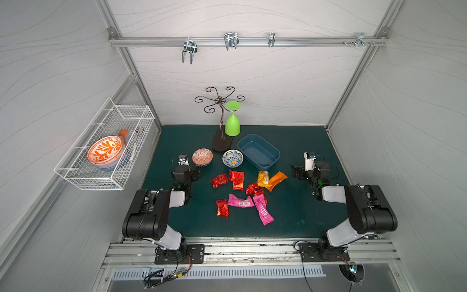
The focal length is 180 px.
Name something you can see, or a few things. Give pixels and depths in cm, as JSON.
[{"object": "blue patterned small bowl", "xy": [231, 158], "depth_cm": 106.5}, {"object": "green plastic goblet", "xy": [232, 127], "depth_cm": 92.6}, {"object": "orange spoon in basket", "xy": [123, 132], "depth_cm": 75.7}, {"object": "dark cup stand with rod", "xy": [221, 142], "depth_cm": 113.8}, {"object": "orange white bowl in basket", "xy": [103, 153], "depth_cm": 65.2}]
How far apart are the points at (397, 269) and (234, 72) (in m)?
1.139
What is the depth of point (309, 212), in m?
0.866
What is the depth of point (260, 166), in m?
0.975
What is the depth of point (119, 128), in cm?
78.6
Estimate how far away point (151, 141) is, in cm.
119.3
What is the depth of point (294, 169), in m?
0.890
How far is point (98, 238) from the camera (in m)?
0.714
